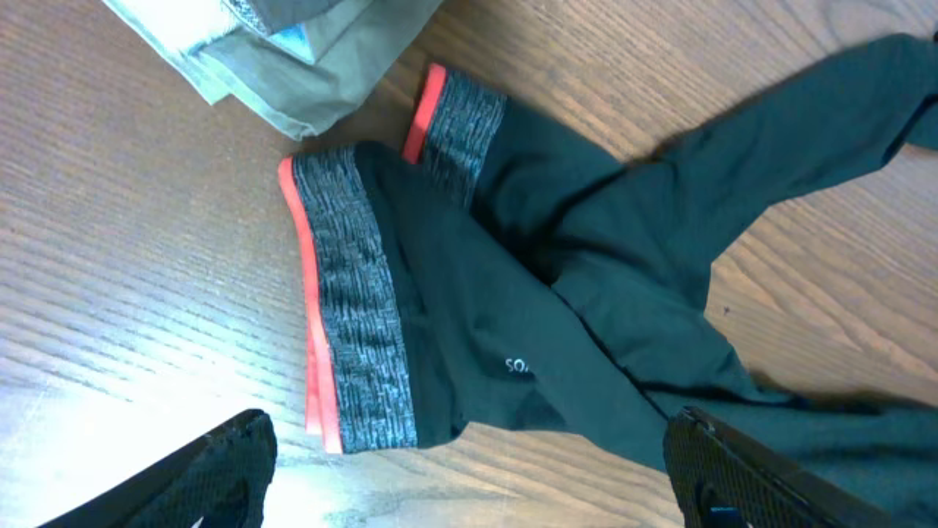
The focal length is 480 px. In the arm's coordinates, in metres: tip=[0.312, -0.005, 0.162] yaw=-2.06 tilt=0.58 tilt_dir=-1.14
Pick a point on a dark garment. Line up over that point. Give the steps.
Dark garment: pixel (529, 310)
Spot straight below the gripper: (361, 333)
Offset right in the image ≈ 0.077 m
Offset up in the image ≈ 0.010 m
Image right, in the arm's axes = (cos(yaw), sin(yaw)) = (cos(-2.06), sin(-2.06)) = (-0.470, -0.883)
Image up, in the arm's axes = (-sin(yaw), cos(yaw)) = (0.883, -0.470)
Move = offset right × image right + offset up × image up = 0.077 × (-0.470, -0.883) + 0.010 × (0.883, -0.470) = (-0.027, -0.073) m
New position = tip + move = (0.312, -0.005) + (-0.027, -0.073) = (0.285, -0.078) m
Length of the move = √((-0.027)² + (-0.073)²) = 0.078 m
Lined up before the move (within 0.02 m)? 0.078 ≥ 0.02, so no
